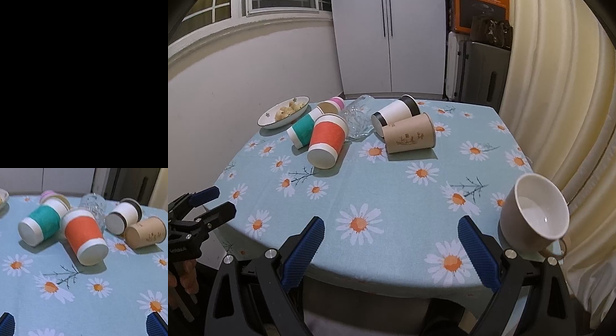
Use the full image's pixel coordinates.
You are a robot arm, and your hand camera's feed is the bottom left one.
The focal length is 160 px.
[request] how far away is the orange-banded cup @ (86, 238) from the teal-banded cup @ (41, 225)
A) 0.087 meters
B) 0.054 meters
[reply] A) 0.087 meters
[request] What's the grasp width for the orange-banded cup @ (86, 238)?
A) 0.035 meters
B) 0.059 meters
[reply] B) 0.059 meters
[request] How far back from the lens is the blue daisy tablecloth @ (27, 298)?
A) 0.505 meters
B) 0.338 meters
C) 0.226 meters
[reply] C) 0.226 meters
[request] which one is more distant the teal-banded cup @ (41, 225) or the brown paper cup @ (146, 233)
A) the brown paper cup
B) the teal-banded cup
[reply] A) the brown paper cup
